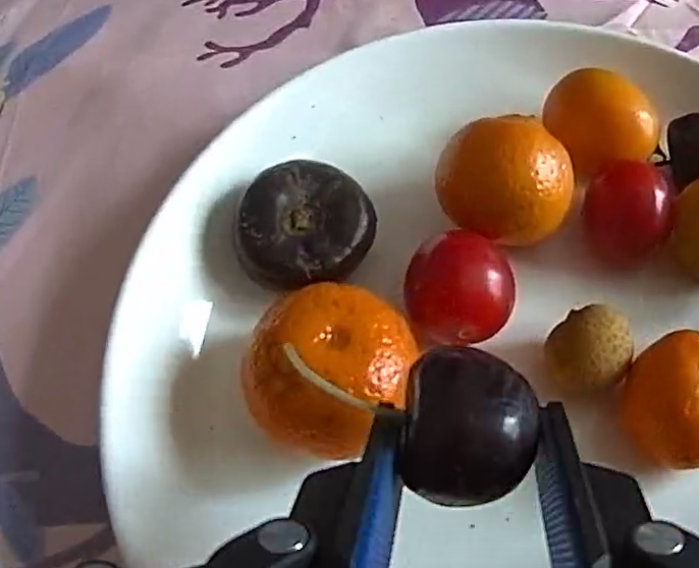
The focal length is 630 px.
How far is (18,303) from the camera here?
204 millimetres

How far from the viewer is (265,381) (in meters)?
0.145

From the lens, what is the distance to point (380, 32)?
24.9 centimetres

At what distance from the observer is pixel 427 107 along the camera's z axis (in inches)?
8.12

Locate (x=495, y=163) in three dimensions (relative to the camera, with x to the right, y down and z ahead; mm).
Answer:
(39, -33, 165)

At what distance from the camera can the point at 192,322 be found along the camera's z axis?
0.174 m

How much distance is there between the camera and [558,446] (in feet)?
0.329

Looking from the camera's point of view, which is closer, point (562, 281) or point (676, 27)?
point (562, 281)

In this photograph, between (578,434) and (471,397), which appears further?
(578,434)

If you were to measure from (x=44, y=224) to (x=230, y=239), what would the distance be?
3.50 inches

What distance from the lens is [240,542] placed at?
8.2 cm

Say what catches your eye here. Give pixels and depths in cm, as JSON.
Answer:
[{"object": "worktop", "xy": [60, 43], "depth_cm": 26.9}, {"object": "dark plum", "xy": [470, 430], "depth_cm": 10.4}]

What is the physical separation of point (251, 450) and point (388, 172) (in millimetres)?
98

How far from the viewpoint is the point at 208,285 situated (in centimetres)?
17.8

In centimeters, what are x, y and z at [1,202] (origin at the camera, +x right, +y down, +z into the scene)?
(-14.4, -3.1, 22.7)

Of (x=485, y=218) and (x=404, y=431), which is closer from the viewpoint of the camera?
(x=404, y=431)

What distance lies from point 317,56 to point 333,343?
144 mm

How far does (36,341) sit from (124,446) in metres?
0.076
